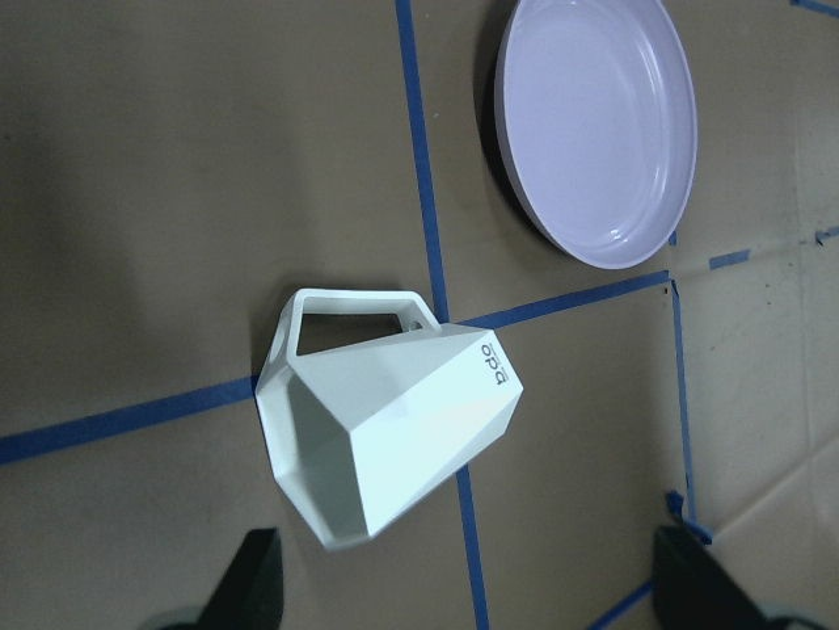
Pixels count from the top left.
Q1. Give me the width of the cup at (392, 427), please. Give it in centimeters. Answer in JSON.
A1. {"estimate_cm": 10.9}

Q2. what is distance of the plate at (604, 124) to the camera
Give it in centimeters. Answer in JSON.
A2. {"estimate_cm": 41.8}

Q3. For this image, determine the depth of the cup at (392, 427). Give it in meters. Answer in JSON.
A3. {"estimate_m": 0.241}

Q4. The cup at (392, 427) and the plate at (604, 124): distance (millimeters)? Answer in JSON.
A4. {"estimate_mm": 285}

